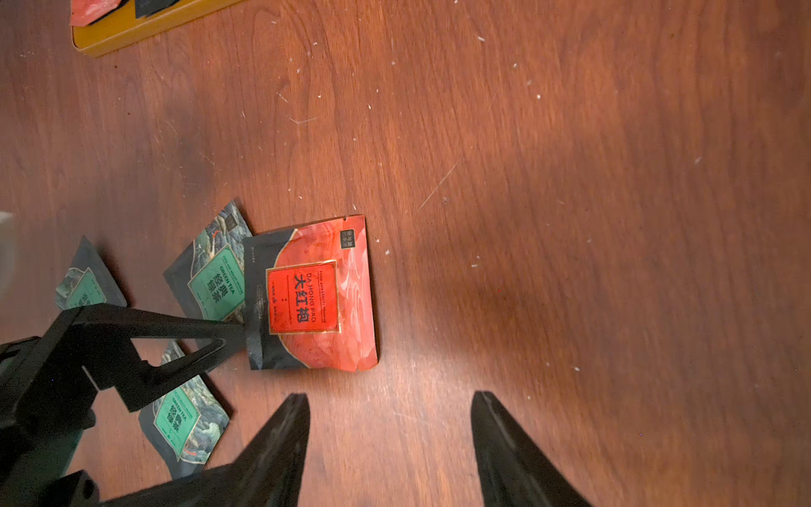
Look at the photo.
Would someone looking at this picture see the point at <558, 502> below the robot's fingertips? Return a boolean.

True

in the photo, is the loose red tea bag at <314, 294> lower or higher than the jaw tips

Higher

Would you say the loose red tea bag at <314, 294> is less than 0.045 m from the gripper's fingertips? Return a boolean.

False

